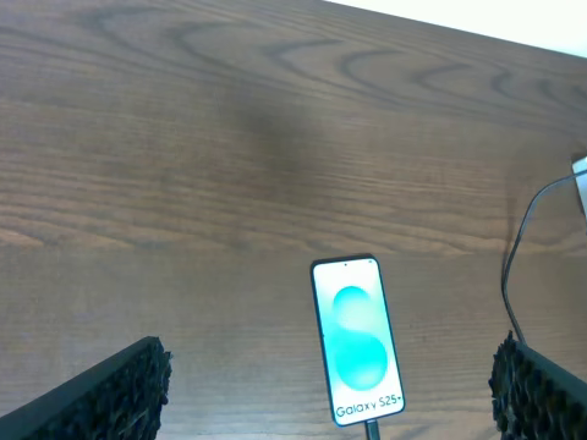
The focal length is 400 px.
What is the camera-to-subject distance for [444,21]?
566mm

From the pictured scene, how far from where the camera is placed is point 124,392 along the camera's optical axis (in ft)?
0.266

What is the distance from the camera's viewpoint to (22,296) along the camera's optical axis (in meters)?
0.358

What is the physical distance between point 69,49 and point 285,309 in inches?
13.82

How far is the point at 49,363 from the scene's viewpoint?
1.136ft

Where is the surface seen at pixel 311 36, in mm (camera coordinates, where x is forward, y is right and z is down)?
(511, 24, -237)

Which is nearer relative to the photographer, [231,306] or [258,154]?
[231,306]

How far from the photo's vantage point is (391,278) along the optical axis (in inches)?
16.98

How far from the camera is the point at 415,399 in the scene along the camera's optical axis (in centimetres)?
39.5

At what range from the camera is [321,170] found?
45.4 centimetres

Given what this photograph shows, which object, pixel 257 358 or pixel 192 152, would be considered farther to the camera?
pixel 192 152

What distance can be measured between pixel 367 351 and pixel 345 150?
22.7 cm

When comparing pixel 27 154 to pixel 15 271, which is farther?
pixel 27 154

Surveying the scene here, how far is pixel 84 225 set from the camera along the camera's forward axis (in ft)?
1.264

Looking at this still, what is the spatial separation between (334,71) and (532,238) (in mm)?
336

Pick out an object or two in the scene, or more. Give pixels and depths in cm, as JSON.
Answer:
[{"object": "phone", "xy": [356, 340], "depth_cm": 39.4}]

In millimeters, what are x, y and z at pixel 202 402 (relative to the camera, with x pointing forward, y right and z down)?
(359, -79, 161)

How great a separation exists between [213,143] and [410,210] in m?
0.236
